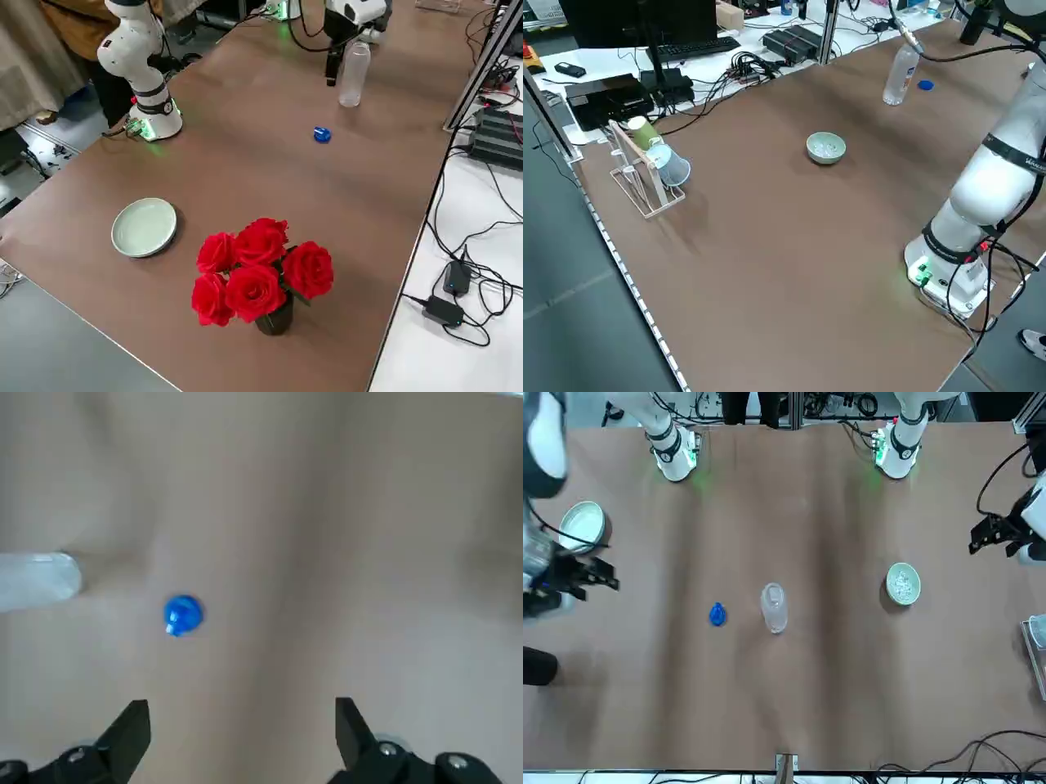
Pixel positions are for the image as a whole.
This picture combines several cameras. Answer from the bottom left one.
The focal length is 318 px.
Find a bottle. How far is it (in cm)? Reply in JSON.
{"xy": [42, 581], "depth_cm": 48.4}
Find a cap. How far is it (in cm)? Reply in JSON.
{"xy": [183, 615], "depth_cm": 53.8}
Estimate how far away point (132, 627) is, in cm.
56.7
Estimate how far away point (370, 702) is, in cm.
51.6
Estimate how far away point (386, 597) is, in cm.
49.5
